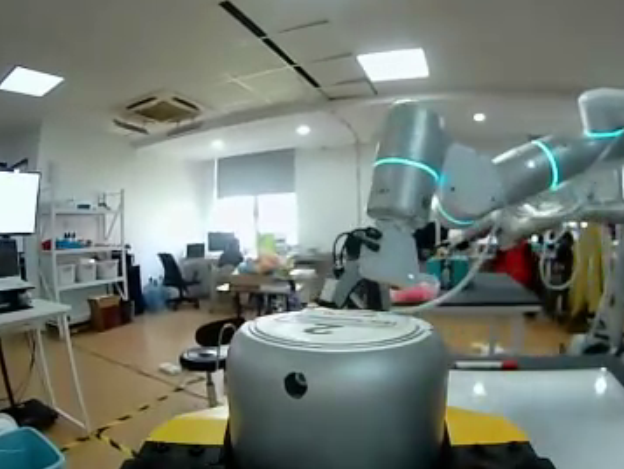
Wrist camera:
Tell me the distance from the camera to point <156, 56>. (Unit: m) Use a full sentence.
The camera is separated from point <156, 56> by 2.75 meters.
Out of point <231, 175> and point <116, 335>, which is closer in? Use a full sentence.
Between point <231, 175> and point <116, 335>, the one that comes first in depth is point <116, 335>.
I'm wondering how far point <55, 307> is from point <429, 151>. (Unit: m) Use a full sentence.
The vector from point <429, 151> to point <55, 307> has a length of 1.90 meters.
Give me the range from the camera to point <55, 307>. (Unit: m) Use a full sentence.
Looking through the camera, point <55, 307> is about 1.56 meters away.
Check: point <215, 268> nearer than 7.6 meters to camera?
Yes.
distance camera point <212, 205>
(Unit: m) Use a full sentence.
The distance between the lens and point <212, 205> is 5.85 meters.
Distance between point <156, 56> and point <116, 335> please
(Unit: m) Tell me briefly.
Straight-line distance, point <156, 56> to point <116, 335>: 2.87 meters.
